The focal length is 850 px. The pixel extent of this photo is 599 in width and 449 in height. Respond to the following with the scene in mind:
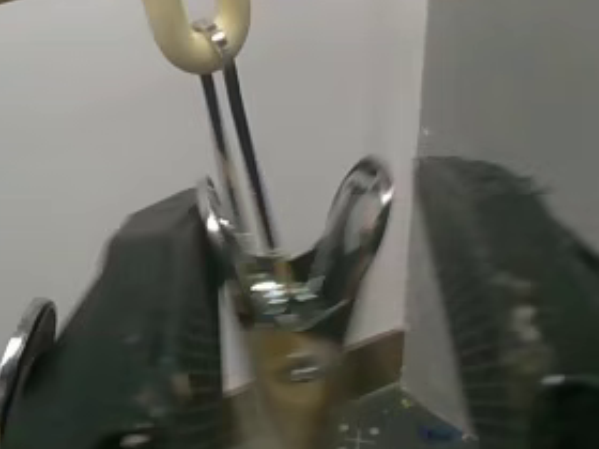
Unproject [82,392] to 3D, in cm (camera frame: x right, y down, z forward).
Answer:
(-1.9, 1.4, 7.3)

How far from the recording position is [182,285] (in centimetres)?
8.8

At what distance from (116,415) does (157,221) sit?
3.2cm

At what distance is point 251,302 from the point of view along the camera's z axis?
9.0 centimetres

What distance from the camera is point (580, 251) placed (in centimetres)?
8.5

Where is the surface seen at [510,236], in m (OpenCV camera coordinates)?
(0.021, 0.001, 0.088)

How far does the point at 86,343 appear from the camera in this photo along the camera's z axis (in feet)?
0.257

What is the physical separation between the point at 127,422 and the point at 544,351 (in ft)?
0.116

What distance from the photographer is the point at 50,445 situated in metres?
0.069

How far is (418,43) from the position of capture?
0.999 metres

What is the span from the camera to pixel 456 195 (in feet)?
0.323

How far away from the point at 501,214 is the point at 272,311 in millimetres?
27

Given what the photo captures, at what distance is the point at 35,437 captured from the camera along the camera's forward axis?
0.069 metres

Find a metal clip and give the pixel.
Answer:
(287, 268)
